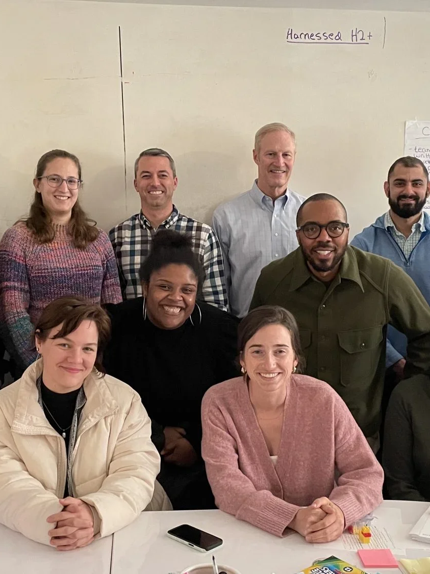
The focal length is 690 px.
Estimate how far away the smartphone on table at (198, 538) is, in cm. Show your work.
Endpoints: (172, 528), (217, 547)
Physical size: about 12.6 cm
Apparent size = sqrt((217 - 172)^2 + (547 - 528)^2) = 49 px
Depth = focal length * physical size / apparent size = 690 * 12.6 / 49 = 177.4 cm
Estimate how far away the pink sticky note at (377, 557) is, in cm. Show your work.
Endpoints: (359, 558), (396, 558)
Physical size: about 9.0 cm
Apparent size = 396 - 359 = 37 px
Depth = focal length * physical size / apparent size = 690 * 9.0 / 37 = 167.8 cm
